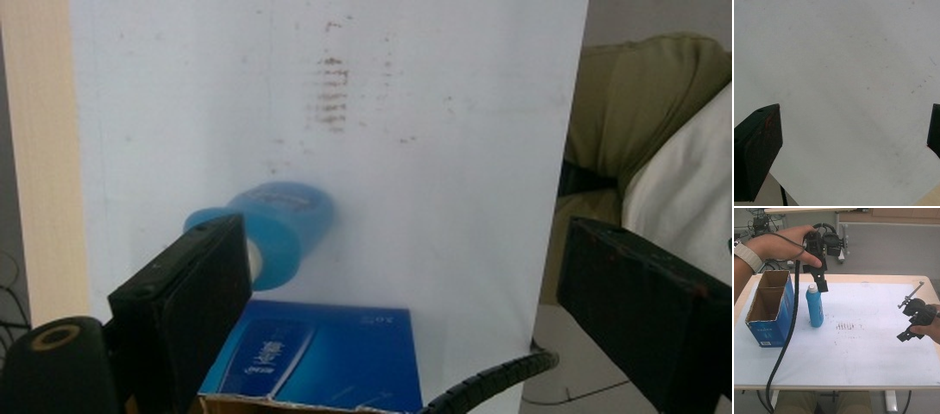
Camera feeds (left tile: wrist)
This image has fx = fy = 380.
[request] Distance between the box seen at <324, 357> and the surface at <305, 71> please
Report lengths in cm.
[reply] 26.8
[request] depth from camera for the box seen at <324, 357>
Report lengths in cm.
[reply] 30.9
[request] Estimate the camera's range to the surface at <229, 190>. Report lengths in cm.
[reply] 39.4
